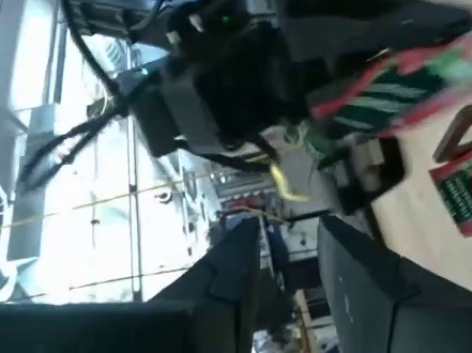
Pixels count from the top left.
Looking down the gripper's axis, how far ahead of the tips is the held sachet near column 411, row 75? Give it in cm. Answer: 4.2 cm.
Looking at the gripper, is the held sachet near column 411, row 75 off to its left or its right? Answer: Right.
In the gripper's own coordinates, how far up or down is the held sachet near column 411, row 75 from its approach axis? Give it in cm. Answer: 4.2 cm up.
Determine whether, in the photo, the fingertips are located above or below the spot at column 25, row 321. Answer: Above.
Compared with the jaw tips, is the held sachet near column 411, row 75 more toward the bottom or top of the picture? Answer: Top.
